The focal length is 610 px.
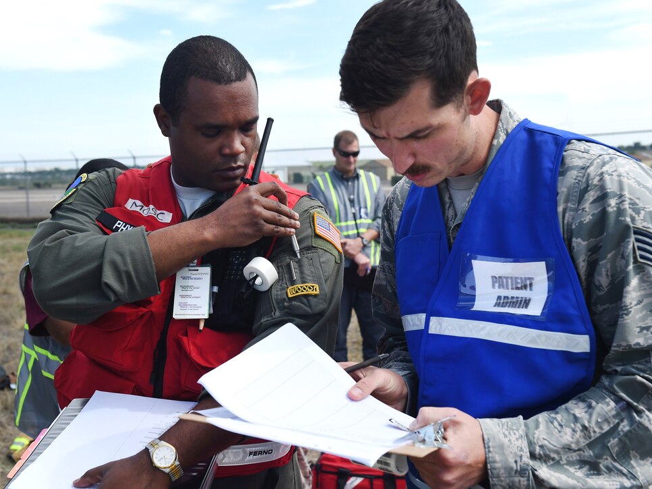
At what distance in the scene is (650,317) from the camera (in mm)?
1229

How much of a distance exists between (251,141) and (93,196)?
55 centimetres

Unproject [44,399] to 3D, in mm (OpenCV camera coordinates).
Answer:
(-1274, 703, 2734)

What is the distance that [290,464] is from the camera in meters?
2.01

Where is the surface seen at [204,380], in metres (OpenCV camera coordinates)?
(-0.28, 0.31, 1.38)

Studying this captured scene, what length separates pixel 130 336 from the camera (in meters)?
1.79

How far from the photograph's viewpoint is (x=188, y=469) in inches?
63.2

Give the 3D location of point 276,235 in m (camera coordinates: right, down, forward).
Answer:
(-0.14, -0.03, 1.75)

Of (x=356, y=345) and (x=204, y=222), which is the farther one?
(x=356, y=345)

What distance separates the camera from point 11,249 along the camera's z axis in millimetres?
13158

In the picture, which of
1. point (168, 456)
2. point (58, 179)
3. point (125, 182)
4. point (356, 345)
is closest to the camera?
point (168, 456)

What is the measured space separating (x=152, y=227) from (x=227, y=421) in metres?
0.85

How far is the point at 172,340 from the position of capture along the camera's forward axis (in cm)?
178

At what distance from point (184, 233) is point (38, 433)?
1554mm

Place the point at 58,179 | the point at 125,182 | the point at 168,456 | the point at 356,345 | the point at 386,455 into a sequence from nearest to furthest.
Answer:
the point at 386,455, the point at 168,456, the point at 125,182, the point at 356,345, the point at 58,179

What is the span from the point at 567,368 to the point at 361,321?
4.28 metres

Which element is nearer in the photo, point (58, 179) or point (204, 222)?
point (204, 222)

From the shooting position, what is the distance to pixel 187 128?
1.95 meters

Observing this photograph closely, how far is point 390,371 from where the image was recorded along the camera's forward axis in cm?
163

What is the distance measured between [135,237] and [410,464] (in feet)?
3.27

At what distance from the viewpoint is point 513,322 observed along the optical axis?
137 cm

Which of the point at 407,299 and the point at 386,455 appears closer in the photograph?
the point at 386,455

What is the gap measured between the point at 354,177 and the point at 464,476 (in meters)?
4.83
